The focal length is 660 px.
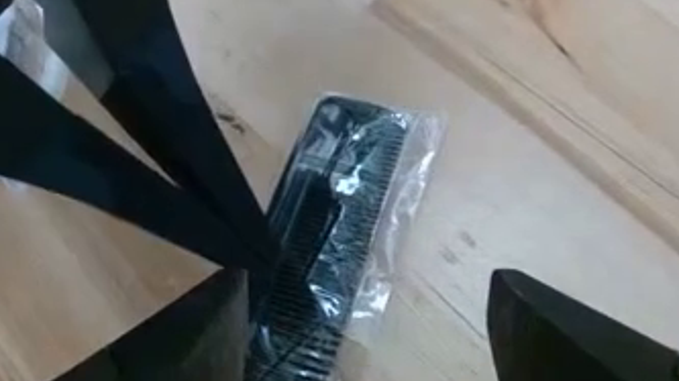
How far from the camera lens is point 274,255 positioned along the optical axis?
14.1 cm

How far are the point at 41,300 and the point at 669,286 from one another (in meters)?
0.159

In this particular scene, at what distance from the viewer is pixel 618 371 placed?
7.1cm

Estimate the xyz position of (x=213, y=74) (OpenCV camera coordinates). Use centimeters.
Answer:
(-3.8, -3.5, 19.7)

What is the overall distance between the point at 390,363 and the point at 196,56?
108 millimetres

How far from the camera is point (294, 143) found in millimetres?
184

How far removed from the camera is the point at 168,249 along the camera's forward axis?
0.584 feet

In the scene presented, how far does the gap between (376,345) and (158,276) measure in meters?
0.061

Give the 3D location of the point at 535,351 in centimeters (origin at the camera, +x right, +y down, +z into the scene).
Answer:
(2.6, 2.1, 8.9)

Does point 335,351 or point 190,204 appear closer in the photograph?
point 190,204

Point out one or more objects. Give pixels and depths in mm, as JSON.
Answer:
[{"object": "wrapped black comb", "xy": [327, 249], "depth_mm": 170}]

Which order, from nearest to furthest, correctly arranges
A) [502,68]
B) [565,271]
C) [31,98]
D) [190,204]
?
[31,98], [190,204], [565,271], [502,68]

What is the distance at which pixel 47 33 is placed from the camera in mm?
136

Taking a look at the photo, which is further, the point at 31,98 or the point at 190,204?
the point at 190,204

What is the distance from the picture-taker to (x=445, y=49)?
18.8cm

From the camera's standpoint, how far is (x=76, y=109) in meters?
0.198

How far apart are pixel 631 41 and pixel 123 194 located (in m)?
0.138

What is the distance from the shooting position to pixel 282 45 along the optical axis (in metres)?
0.197
